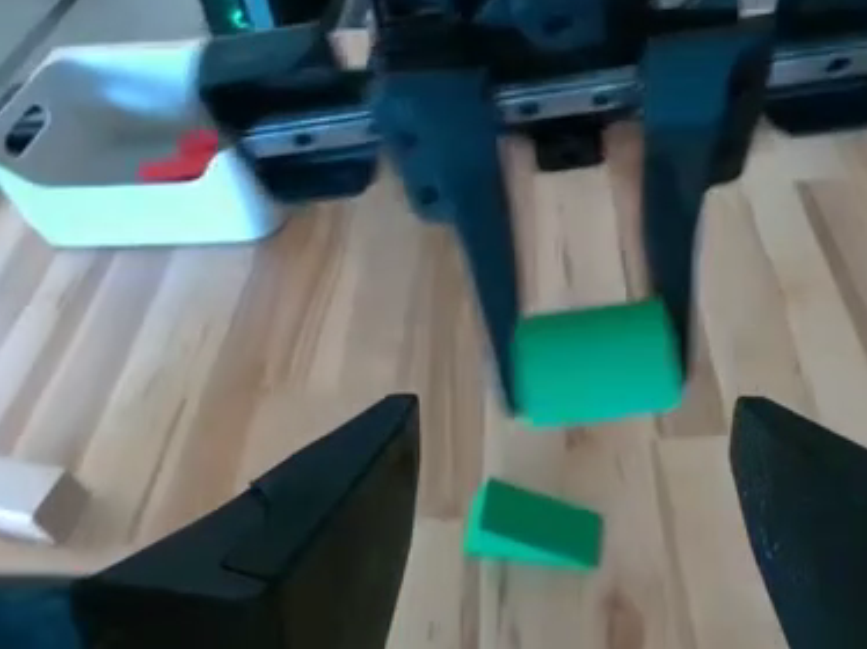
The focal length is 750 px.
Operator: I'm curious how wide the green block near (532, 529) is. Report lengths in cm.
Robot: 3 cm
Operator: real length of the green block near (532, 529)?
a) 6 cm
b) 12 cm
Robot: a) 6 cm
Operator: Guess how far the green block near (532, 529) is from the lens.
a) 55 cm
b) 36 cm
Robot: b) 36 cm
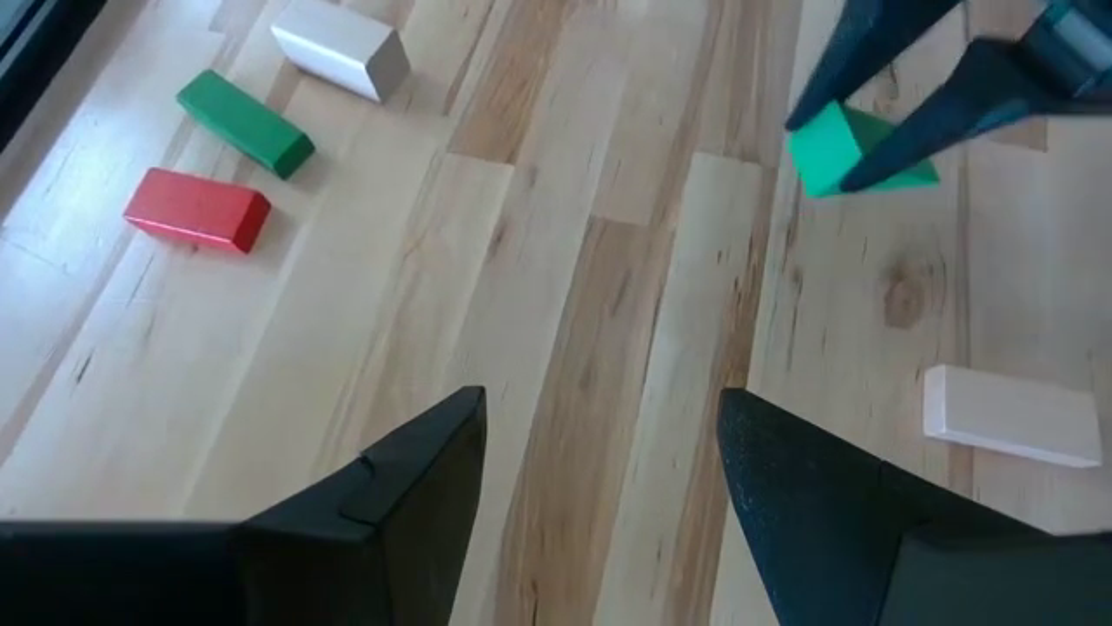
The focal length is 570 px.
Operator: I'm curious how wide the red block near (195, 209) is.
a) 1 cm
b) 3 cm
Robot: b) 3 cm
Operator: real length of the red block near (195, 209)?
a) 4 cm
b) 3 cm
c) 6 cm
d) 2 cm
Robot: c) 6 cm
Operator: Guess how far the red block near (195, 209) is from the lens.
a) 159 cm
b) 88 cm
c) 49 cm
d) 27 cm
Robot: d) 27 cm
